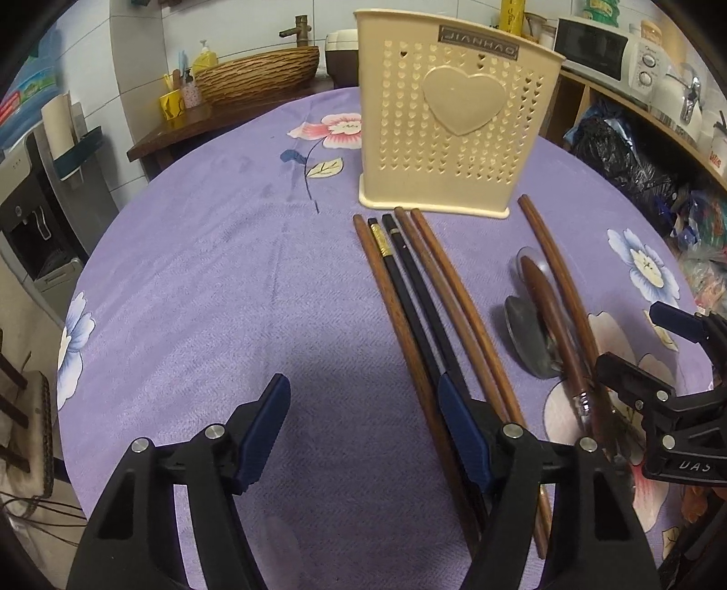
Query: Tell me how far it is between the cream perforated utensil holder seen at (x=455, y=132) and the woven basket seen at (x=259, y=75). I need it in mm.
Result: Going straight from the cream perforated utensil holder seen at (x=455, y=132) to the woven basket seen at (x=259, y=75) covers 655 mm.
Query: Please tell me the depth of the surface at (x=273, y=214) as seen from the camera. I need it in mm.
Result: The surface at (x=273, y=214) sits 206 mm from the camera.
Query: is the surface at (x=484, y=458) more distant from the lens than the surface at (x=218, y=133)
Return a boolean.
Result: false
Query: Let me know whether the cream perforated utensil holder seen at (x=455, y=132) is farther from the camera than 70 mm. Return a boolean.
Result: true
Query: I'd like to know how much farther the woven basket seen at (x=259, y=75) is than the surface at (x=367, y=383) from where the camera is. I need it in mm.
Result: The woven basket seen at (x=259, y=75) is more remote from the camera than the surface at (x=367, y=383) by 357 mm.
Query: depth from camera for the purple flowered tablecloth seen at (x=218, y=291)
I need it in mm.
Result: Seen from the camera, the purple flowered tablecloth seen at (x=218, y=291) lies at a depth of 161 mm.
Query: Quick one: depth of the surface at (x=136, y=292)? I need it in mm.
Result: The distance from the camera to the surface at (x=136, y=292) is 159 mm.
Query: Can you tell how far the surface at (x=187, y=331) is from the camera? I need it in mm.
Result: The surface at (x=187, y=331) lies at roughly 143 mm from the camera.
